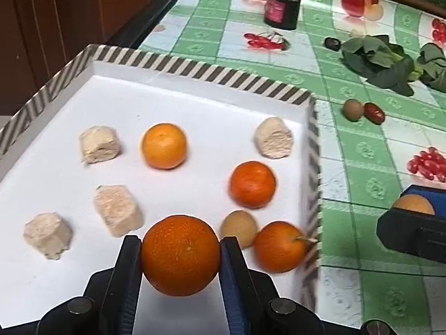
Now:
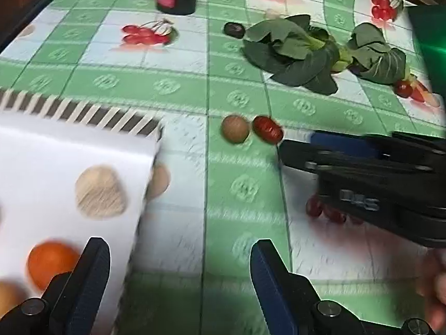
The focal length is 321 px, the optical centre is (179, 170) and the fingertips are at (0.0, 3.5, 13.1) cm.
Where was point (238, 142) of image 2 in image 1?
[354, 120]
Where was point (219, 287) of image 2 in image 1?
[362, 211]
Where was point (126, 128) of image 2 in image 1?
[284, 98]
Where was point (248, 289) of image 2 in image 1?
[381, 214]
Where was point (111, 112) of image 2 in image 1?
[276, 84]
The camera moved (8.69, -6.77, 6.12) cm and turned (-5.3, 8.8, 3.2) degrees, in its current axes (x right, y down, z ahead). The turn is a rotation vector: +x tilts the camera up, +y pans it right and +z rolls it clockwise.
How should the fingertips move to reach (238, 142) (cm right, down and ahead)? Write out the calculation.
Match in image 1: (354, 120)
Lens distortion: too large to triangulate
Depth ≈ 25.3 cm
Right of the camera = (x - centre x) · depth / focal length = (238 - 179) · 25.3 / 321 = 4.7 cm
Down from the camera = (y - centre y) · depth / focal length = (142 - 170) · 25.3 / 321 = -2.2 cm
From the fingertips = (right, down, depth) - fingertips = (4.7, -2.2, 25.3) - (0.0, 3.5, 13.1) = (4.7, -5.7, 12.2) cm
Between the fingers? no
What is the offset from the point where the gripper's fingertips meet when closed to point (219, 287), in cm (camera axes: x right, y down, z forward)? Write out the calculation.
Match in image 1: (362, 211)
Lens distortion: large, but it mostly cancels out here
Corrected for the turn = (362, 211) rotated by (5.3, -8.8, -3.2) degrees = (302, 171)
Parallax in y = 171 - 287 = -116 px
Pixels from centre = 171 - 170 = 1 px
Depth = (focal length · move down - pixels from centre · move ahead) / parallax = (321 · (-6.77) - 1 · 6.12) / (-116) = (-2173.17 - 6.12) / (-116) = -2179.29 / (-116) = 18.8 cm
Right of the camera ≈ 2.5 cm
Down from the camera ≈ 7.2 cm
From the fingertips = (right, down, depth) - fingertips = (2.5, 7.2, 18.8) - (0.0, 3.5, 13.1) = (2.5, 3.7, 5.7) cm
Between the fingers? no
